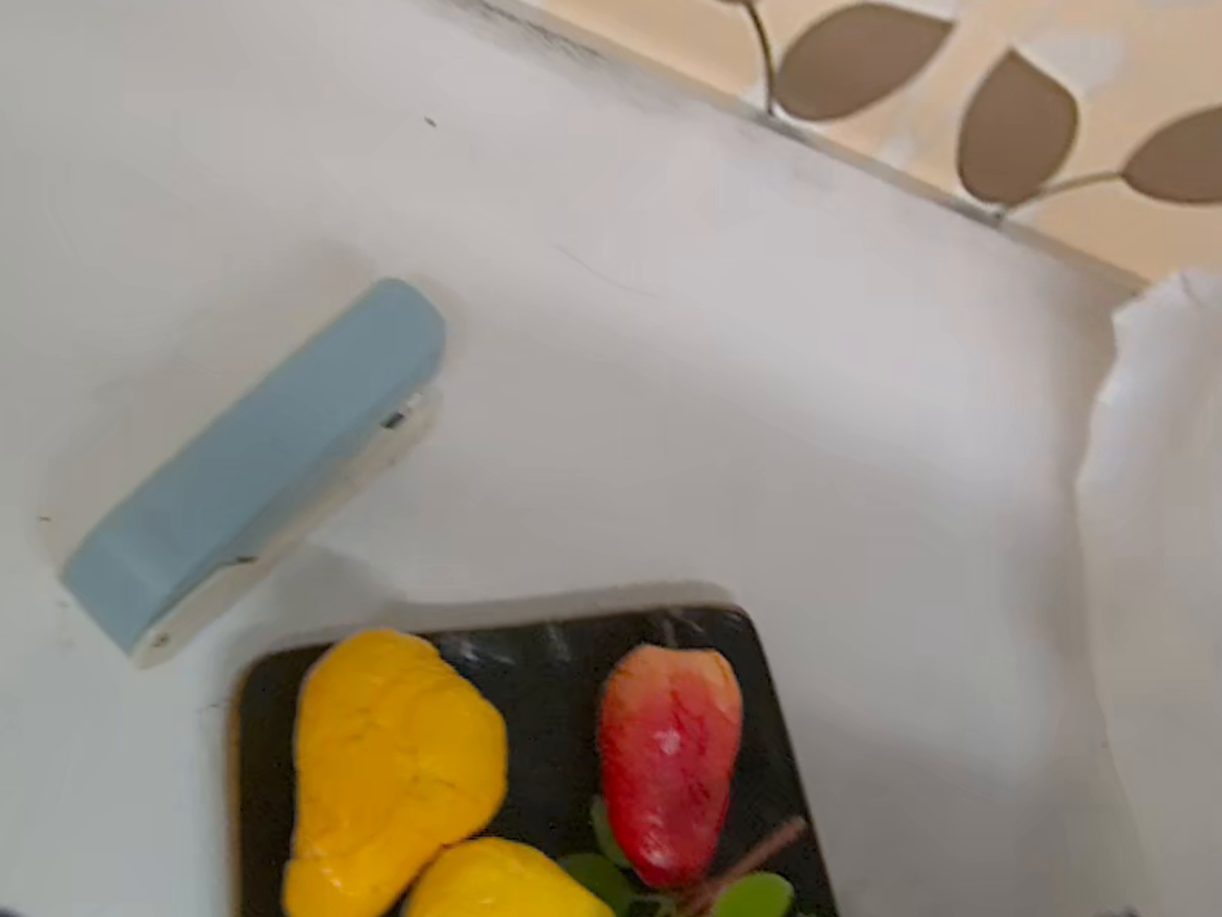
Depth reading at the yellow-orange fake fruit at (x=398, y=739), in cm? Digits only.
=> 30.0
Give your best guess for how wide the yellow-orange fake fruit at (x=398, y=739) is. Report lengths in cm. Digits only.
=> 6.0
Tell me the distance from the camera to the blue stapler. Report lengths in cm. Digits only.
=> 35.5
